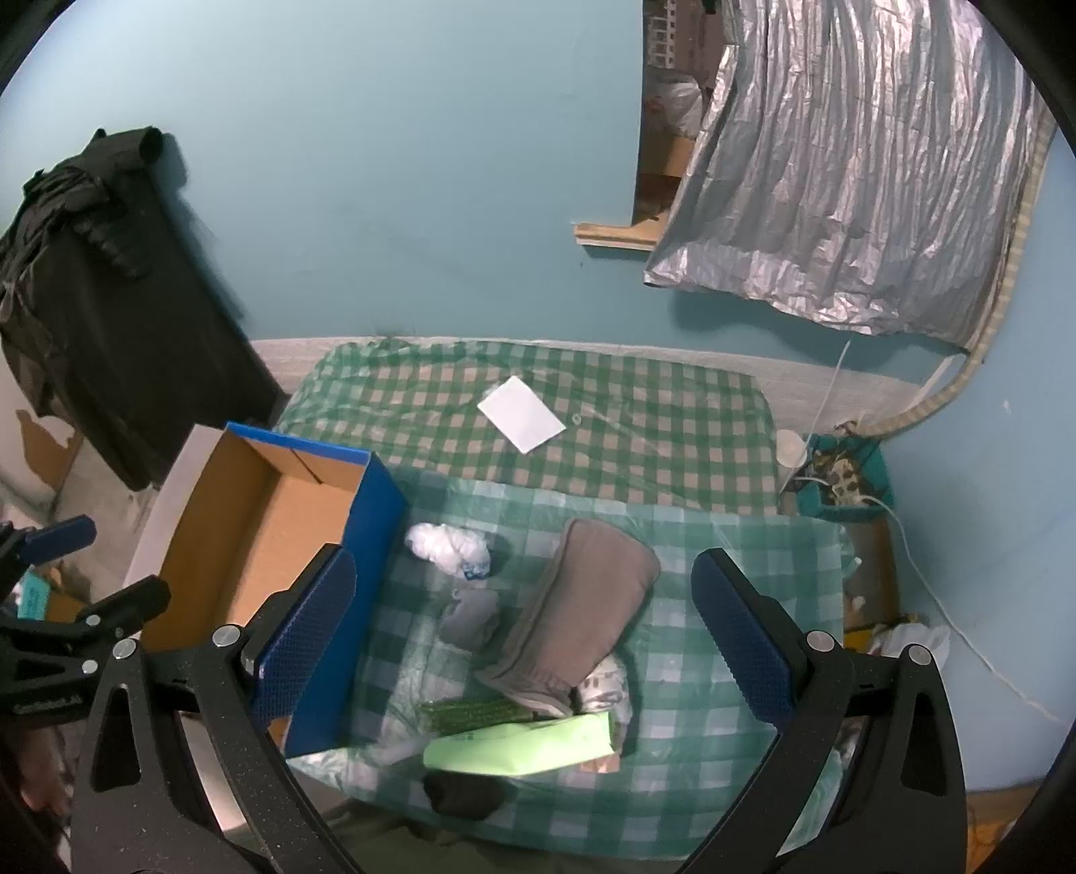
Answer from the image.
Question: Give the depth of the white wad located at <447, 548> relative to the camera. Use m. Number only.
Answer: 0.387

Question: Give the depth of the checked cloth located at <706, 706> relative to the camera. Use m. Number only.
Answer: 0.317

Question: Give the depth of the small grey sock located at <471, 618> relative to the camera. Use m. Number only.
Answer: 0.356

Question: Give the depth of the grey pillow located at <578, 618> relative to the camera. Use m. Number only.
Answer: 0.342

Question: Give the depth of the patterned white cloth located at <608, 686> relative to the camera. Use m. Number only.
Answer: 0.304

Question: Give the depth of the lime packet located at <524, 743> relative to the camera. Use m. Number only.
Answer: 0.287

